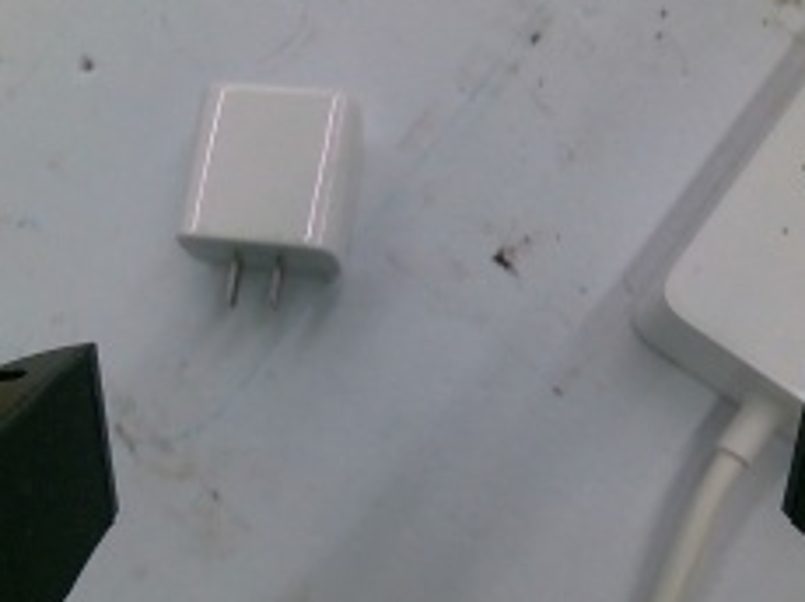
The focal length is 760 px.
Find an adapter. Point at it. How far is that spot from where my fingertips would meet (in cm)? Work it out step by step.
Where the fingertips would meet: at (446, 418), depth ≈ 11.4 cm
Adapter: at (271, 169), depth ≈ 21.4 cm
Ahead = object depth − fingertip depth = 21.4 − 11.4 = 10.0 cm
Right of the fingertips ≈ -4.1 cm
Down from the fingertips ≈ -6.3 cm
Distance = √(ahead² + right² + down²) = √(10.0² + (-4.1)² + (-6.3)²) = 12.5 cm
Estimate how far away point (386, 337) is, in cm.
22.9
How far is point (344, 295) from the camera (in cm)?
23.2
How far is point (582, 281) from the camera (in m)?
0.228
